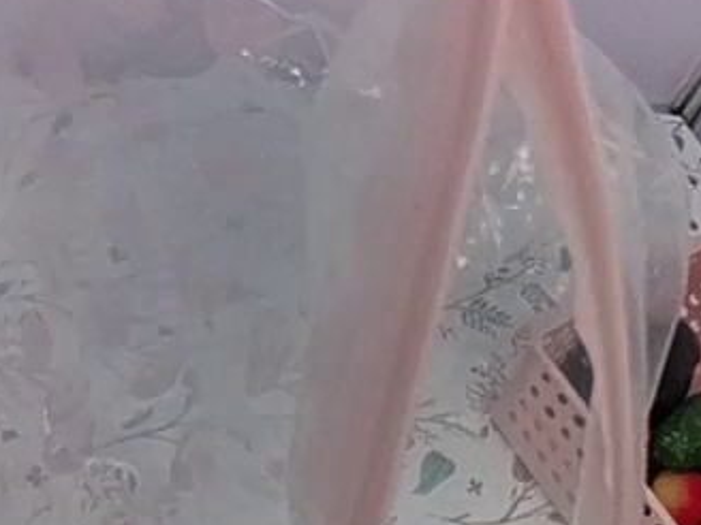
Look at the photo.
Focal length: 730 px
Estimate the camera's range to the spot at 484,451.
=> About 0.422 metres from the camera.
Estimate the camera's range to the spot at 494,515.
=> About 0.395 metres from the camera.
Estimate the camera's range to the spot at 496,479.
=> About 0.412 metres from the camera.
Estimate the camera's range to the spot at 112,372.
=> About 0.395 metres from the camera.
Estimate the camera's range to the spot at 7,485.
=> About 0.334 metres from the camera.
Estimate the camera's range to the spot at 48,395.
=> About 0.373 metres from the camera.
